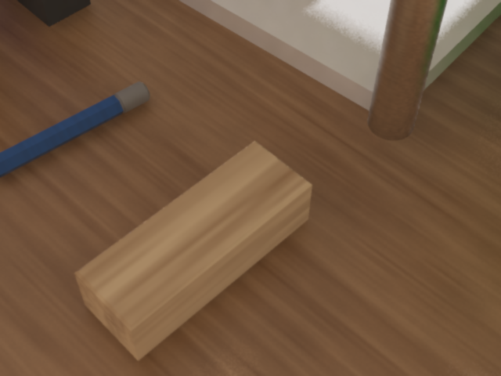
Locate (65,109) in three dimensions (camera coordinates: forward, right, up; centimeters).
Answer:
(30.0, -7.4, 3.1)

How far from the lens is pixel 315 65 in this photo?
306mm

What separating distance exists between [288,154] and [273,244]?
0.144 feet

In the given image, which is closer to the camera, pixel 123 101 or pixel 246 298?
pixel 246 298

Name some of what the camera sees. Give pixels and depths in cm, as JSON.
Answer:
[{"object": "block", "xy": [194, 248], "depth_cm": 23.4}]

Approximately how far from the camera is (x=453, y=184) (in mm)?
279

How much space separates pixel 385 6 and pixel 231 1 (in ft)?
0.219

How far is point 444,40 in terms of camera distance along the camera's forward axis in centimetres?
31.2

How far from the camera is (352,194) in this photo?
0.275m

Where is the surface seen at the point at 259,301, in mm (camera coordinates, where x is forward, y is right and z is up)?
(248, 3, -37)

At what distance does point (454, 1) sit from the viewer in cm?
32.8

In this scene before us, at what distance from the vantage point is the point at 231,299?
248mm

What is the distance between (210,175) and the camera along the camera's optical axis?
0.252 meters

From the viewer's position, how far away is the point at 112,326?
9.15 inches

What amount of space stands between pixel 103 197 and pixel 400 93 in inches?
4.48

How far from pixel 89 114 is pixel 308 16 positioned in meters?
0.103

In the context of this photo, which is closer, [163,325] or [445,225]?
[163,325]
